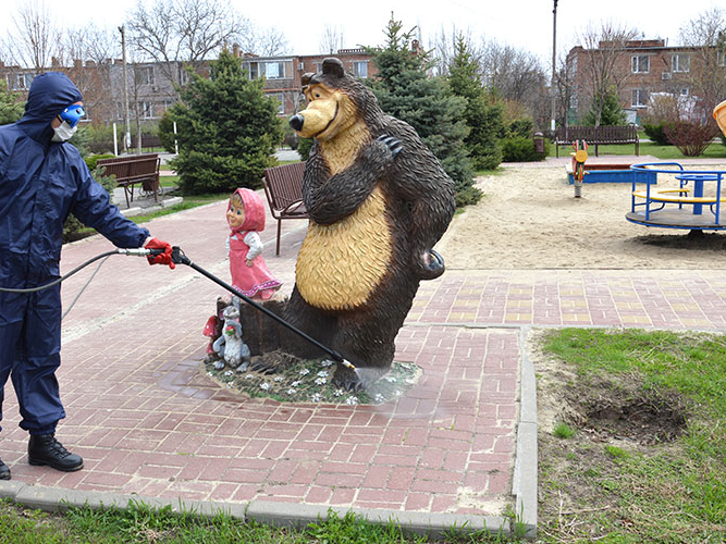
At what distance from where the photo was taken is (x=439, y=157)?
42.9 feet

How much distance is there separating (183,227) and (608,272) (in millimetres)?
7562

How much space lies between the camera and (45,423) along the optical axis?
3.80 metres

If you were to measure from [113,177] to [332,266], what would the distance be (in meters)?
9.27

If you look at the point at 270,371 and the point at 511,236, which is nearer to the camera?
the point at 270,371

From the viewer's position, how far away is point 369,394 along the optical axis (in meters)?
4.64

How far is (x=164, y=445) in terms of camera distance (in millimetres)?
4057

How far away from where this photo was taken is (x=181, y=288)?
822 cm

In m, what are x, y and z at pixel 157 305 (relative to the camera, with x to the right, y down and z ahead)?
(-2.11, 0.34, 7.46)

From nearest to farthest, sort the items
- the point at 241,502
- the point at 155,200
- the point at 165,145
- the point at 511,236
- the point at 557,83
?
the point at 241,502, the point at 511,236, the point at 155,200, the point at 165,145, the point at 557,83

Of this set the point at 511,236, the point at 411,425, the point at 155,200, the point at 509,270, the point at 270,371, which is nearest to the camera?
the point at 411,425

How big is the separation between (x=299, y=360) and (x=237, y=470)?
1.41 m

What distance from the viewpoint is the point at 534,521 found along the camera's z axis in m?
3.18

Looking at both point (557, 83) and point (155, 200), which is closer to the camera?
point (155, 200)

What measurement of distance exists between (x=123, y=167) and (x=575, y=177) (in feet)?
31.0

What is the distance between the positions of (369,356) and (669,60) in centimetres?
5077

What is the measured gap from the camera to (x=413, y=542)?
3.13 metres

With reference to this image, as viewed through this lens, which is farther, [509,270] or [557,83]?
[557,83]

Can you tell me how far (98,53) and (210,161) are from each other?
2250 centimetres

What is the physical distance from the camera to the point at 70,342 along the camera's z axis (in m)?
6.17

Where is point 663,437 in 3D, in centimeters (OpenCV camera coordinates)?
(175, 97, 422)

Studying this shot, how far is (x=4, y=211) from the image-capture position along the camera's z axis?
11.7ft

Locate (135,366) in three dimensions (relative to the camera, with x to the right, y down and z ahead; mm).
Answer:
(-1701, 704, 5454)
